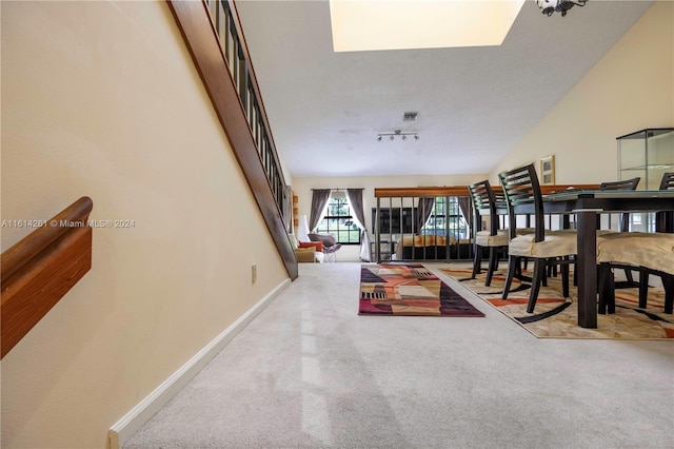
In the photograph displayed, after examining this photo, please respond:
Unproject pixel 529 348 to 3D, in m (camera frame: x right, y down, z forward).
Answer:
(0.88, 0.57, 1.37)

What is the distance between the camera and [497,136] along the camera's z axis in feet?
19.7

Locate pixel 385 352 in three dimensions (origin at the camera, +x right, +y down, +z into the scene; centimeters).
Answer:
(22, 57, 133)

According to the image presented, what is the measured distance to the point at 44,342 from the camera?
60 centimetres

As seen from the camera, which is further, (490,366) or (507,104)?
(507,104)

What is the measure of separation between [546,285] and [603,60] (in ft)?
11.5

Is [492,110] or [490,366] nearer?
[490,366]

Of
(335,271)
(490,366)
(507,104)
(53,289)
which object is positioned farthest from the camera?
(507,104)

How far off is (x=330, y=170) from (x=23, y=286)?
766 centimetres

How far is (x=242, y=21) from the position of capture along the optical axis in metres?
3.29

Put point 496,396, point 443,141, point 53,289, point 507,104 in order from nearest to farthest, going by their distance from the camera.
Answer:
point 53,289 < point 496,396 < point 507,104 < point 443,141

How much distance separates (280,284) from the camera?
253 cm

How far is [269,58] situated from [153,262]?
3.69 metres

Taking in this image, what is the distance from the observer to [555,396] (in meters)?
0.99

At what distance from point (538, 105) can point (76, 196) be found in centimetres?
618

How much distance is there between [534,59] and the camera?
4000mm

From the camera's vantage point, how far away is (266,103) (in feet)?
15.6

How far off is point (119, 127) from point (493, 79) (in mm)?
4877

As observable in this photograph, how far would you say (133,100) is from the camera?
86 cm

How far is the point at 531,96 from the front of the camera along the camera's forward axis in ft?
15.6

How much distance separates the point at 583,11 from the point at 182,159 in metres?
4.58

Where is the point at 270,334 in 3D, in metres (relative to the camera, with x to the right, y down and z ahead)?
(-0.35, 0.57, 1.55)

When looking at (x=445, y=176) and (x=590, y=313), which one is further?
(x=445, y=176)
